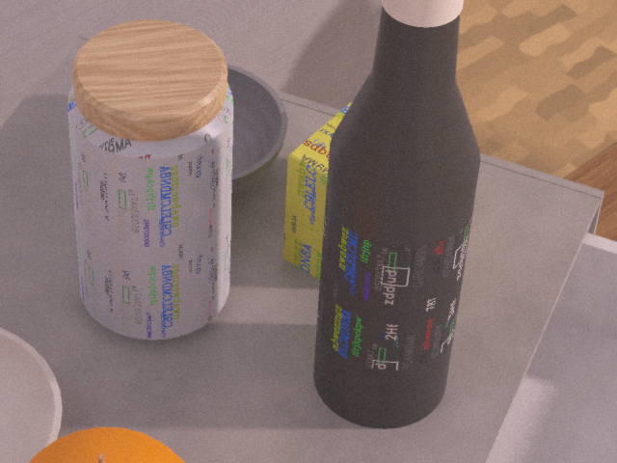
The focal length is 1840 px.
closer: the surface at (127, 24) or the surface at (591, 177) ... The surface at (127, 24)
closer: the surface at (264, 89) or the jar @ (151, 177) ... The jar @ (151, 177)
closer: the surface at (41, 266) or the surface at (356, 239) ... The surface at (356, 239)
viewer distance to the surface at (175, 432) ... 80.0 cm
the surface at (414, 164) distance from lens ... 70.0 cm
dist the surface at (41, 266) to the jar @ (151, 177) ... 13.1 cm
